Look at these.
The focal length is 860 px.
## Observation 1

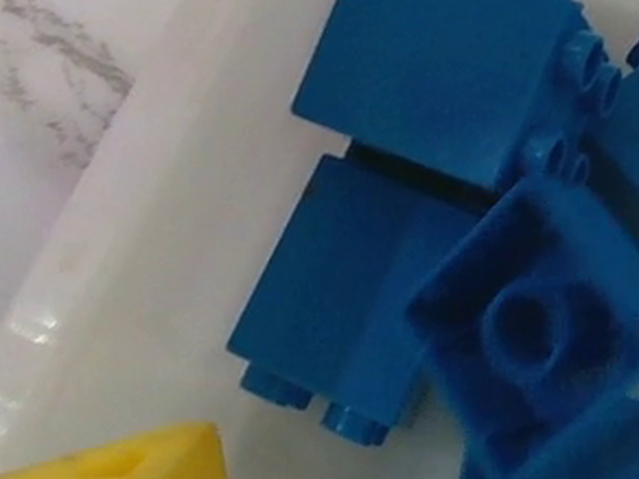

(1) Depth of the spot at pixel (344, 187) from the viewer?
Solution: Around 154 millimetres.
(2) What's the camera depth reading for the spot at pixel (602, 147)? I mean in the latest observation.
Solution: 147 millimetres from the camera.
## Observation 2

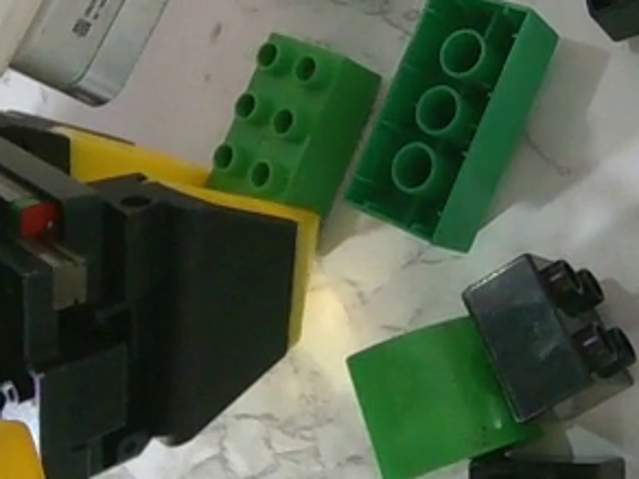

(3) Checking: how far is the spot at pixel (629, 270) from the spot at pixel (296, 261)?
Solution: Estimated: 82 millimetres.
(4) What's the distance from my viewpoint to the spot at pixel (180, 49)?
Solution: Roughly 310 millimetres from the viewpoint.
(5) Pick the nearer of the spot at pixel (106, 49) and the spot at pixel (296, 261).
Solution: The spot at pixel (106, 49), by the look of it.
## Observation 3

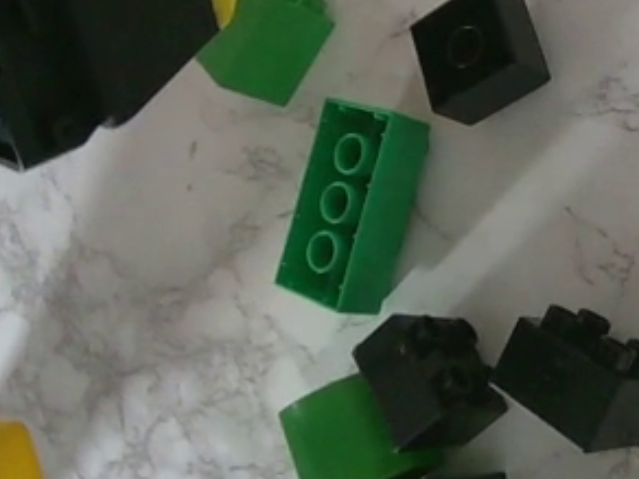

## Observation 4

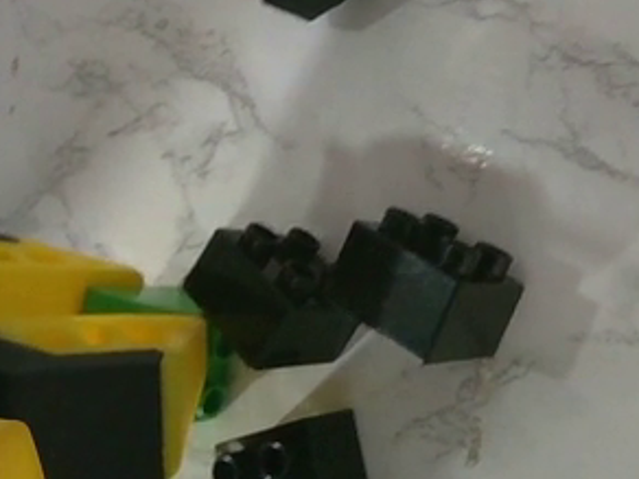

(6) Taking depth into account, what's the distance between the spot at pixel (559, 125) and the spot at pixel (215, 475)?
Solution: Looks like 119 millimetres.
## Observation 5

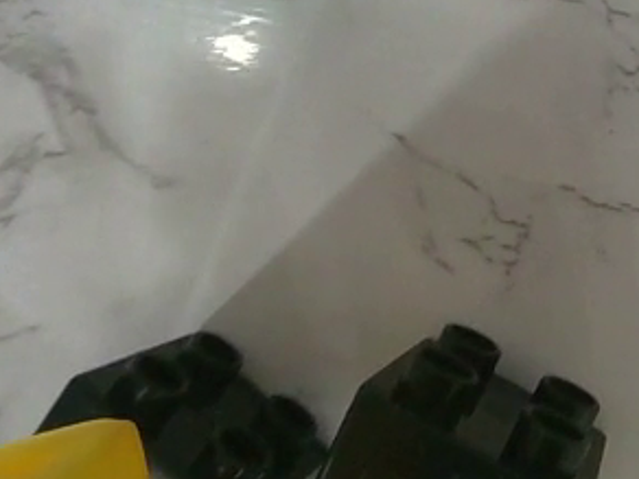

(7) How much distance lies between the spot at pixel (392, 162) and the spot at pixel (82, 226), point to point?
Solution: Somewhere around 59 millimetres.
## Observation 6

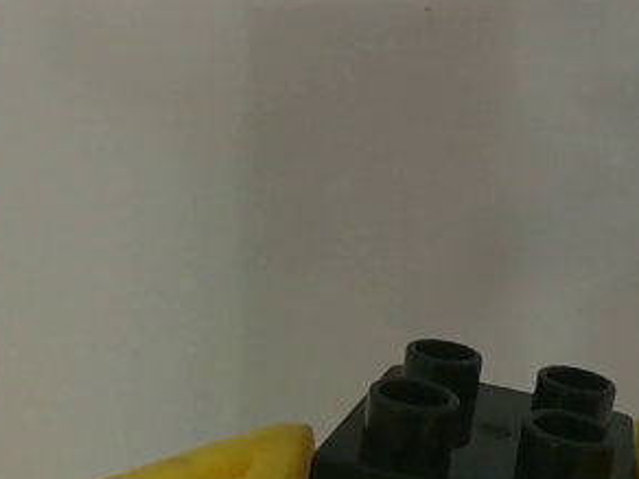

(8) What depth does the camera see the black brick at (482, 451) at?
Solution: I'd estimate 86 millimetres.
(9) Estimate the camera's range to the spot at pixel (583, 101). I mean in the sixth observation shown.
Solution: 151 millimetres or so.
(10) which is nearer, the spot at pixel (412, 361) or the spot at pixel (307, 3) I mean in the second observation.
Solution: The spot at pixel (412, 361) is closer.
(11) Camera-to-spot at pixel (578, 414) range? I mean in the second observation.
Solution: It's about 202 millimetres away.
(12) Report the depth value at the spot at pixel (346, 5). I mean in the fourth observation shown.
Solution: 238 millimetres or so.
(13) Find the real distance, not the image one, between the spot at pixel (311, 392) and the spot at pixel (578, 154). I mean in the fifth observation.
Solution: Roughly 59 millimetres in a straight line.
